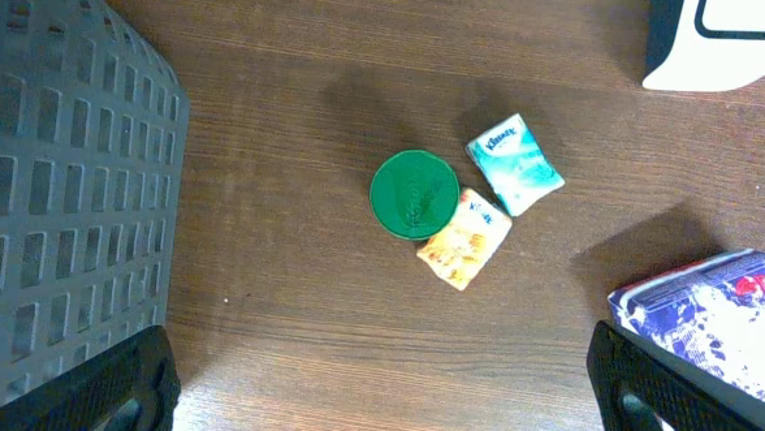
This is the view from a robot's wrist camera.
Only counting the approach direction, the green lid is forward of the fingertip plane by 20.9 centimeters.
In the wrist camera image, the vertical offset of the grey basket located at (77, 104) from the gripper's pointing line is 1.4 centimeters up.
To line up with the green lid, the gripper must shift right.
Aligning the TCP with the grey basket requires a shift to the left.
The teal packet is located 29.4 centimeters from the end effector's fingertips.
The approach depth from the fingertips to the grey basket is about 16.7 centimeters.
